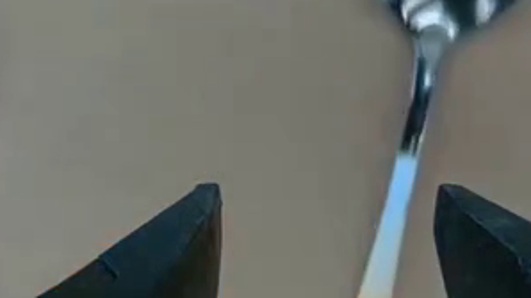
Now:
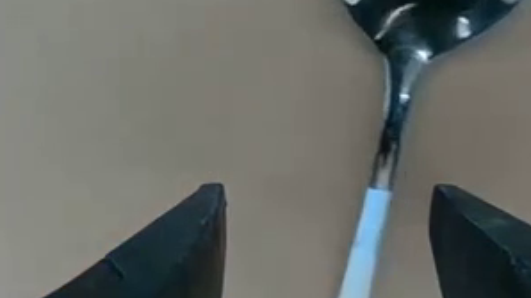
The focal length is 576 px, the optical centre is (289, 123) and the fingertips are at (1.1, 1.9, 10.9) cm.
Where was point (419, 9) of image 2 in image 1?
out of view
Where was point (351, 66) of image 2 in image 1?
[383, 47]
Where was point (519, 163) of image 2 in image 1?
[529, 140]
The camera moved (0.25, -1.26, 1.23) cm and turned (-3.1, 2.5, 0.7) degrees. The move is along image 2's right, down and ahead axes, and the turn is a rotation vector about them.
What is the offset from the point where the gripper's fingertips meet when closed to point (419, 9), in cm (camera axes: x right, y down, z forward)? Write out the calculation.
Match in image 1: out of view, so can't triangulate
Depth ~ 10.3 cm
Right of the camera = (x - centre x) * depth / focal length = (419 - 289) * 10.3 / 576 = 2.3 cm
Down from the camera = (y - centre y) * depth / focal length = (9 - 123) * 10.3 / 576 = -2.0 cm
From the fingertips = (right, down, depth) - fingertips = (2.3, -2.0, 10.3) - (1.1, 1.9, 10.9) = (1.2, -3.9, -0.6) cm
Between the fingers? no
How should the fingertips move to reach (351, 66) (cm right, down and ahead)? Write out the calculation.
Match in image 1: (383, 47)
Lens distortion: small
Without the rotation = (383, 47) rotated by (3.1, -2.5, -0.7) degrees = (357, 15)
Shift in y = 15 - 66 = -51 px
Pixels from centre = 15 - 123 = -108 px
Depth = (focal length * move down - pixels from centre * move ahead) / shift = (576 * (-1.26) - (-108) * 1.23) / (-51) = (-725.76 - (-132.84)) / (-51) = -592.92 / (-51) = 11.6 cm
Right of the camera = (x - centre x) * depth / focal length = (351 - 289) * 11.6 / 576 = 1.2 cm
Down from the camera = (y - centre y) * depth / focal length = (66 - 123) * 11.6 / 576 = -1.1 cm
From the fingertips = (right, down, depth) - fingertips = (1.2, -1.1, 11.6) - (1.1, 1.9, 10.9) = (0.1, -3.0, 0.7) cm
Between the fingers? no
